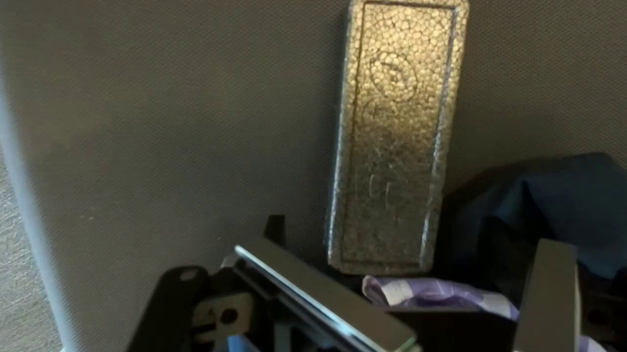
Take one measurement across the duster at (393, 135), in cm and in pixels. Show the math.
True span ≈ 4.7 cm
Edges: (338, 130), (449, 141)
Span in the image = √((449 − 338)² + (141 − 130)²) = 112 px
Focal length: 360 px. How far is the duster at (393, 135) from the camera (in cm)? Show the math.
Distance = focal length × true span / span in the image = 360 × 4.7 / 112 = 15.1 cm
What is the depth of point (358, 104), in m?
0.151
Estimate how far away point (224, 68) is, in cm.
17.0
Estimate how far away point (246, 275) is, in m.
0.109
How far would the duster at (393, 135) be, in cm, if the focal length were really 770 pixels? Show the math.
Distance = focal length × true span / span in the image = 770 × 4.7 / 112 = 32.3 cm
